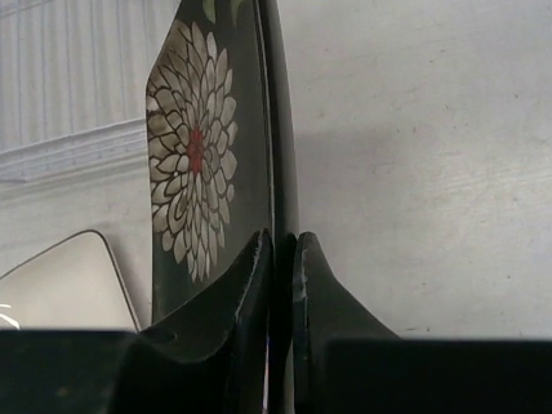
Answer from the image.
Which has the lower depth value, the point at column 85, row 199 or the point at column 544, row 323?
=> point at column 544, row 323
Relative to the camera, is the point at column 343, row 256 farther off than the point at column 41, row 234? Reply YES or NO.
=> NO.
is the camera less than 50 in away from the point at column 50, row 66
Reply YES or NO.
=> YES.
How far away does the point at column 116, row 26 sit from the point where this was shot? [inches]
=> 20.2
depth from camera for the point at column 143, row 254
[inches]
=> 19.0
